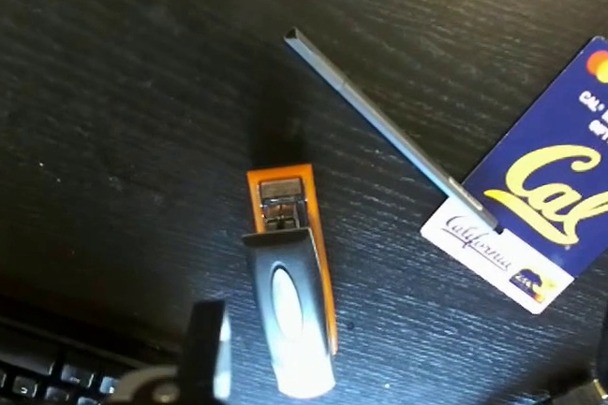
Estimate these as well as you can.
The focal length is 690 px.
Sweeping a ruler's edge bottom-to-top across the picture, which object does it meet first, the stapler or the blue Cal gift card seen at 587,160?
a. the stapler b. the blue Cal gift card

a

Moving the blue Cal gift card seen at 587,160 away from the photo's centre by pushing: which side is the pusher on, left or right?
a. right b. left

b

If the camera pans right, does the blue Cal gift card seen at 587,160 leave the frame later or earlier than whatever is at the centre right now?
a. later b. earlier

a

